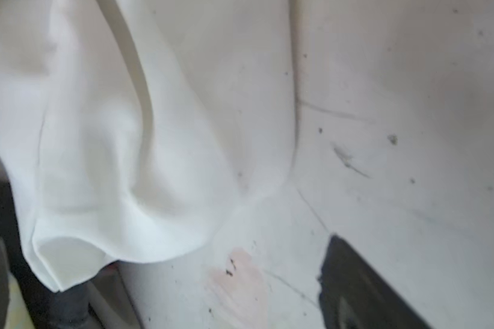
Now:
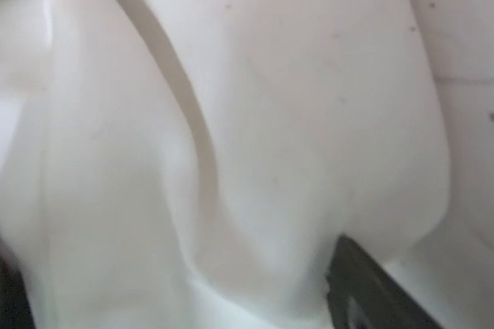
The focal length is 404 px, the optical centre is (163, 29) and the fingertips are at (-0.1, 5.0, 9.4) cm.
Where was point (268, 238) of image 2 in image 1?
[178, 183]
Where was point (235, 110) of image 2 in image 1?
[173, 106]
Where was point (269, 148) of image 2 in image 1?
[190, 132]
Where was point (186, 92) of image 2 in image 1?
[143, 88]
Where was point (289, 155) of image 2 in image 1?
[201, 138]
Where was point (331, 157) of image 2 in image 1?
[225, 142]
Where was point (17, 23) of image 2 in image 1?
[25, 16]
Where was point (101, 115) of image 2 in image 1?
[85, 97]
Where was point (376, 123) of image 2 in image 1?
[255, 126]
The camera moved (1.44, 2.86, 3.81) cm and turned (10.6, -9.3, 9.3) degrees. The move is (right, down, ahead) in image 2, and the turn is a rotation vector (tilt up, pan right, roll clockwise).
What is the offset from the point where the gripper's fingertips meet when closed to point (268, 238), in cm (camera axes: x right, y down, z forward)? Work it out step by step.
In image 1: (178, 183)
Lens distortion: small, but non-square pixels can throw off triangulation
Depth by eye ≈ 8.8 cm
Right of the camera ≈ 2.3 cm
Down from the camera ≈ 4.2 cm
Offset = (right, down, depth) - fingertips = (2.3, 4.2, 8.8) - (-0.1, 5.0, 9.4) = (2.4, -0.8, -0.6) cm
Between the fingers? maybe
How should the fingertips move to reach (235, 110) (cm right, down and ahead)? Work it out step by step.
In image 1: (173, 106)
Lens distortion: small
Corrected for the turn = (173, 106) rotated by (-10.6, 9.3, -9.3) degrees = (262, 181)
Disparity in y = 181 - 110 = 71 px
Pixels from centre = 181 - 29 = 152 px
Depth = (focal length · move down - pixels from centre · move ahead) / disparity = (404 · 2.86 - 152 · 3.81) / 71 = (1155.44 - 579.12) / 71 = 576.32 / 71 = 8.1 cm
Right of the camera = (x - centre x) · depth / focal length = (235 - 163) · 8.1 / 404 = 1.4 cm
Down from the camera = (y - centre y) · depth / focal length = (110 - 29) · 8.1 / 404 = 1.6 cm
Offset = (right, down, depth) - fingertips = (1.4, 1.6, 8.1) - (-0.1, 5.0, 9.4) = (1.5, -3.4, -1.3) cm
Between the fingers? no
